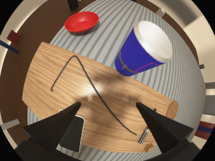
Question: Lateral shift needed to align the end effector with the hex key at (125,101)?
Answer: 4.2 centimeters right

Question: On which side, left or right, of the fingers is the phone at (73,134)?
Answer: left

Question: Which way and how far, horizontally and vertically, to line the fingers up with the block at (149,147)?
Answer: 14.6 centimeters right; 20.3 centimeters down

Question: Estimate the straight-line distance from the gripper tips to the screwdriver at (145,134).
Answer: 17.7 centimeters

Question: What's the horizontal offset of the coaster at (172,110) from the tool tip in this view?
Answer: 25.8 centimeters right

Question: Is the target, the bowl at (81,21), left or right of where the fingers are?
Answer: left

